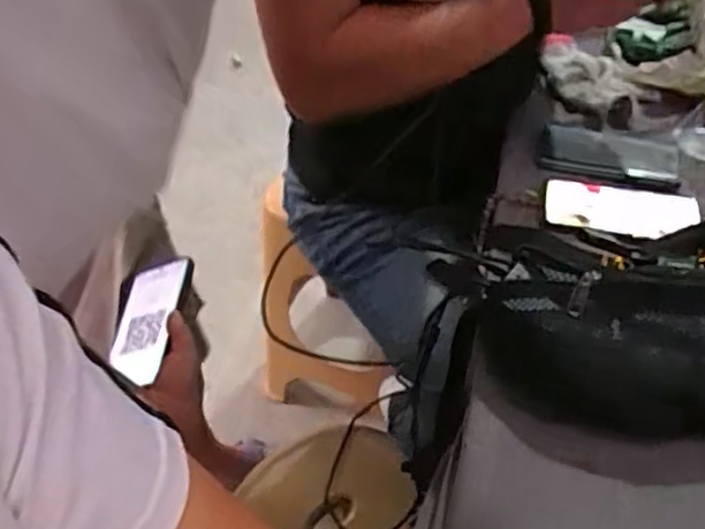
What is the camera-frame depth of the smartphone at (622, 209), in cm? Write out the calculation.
Edges: (543, 202), (700, 222)
Real span across the view ≈ 16.1 cm
Span in pixels = √((700 − 543)² + (222 − 202)²) = 158 px
Focal length ≈ 710 px
Depth = focal length × real span ÷ span in pixels = 710 × 16.1 ÷ 158 = 72.3 cm
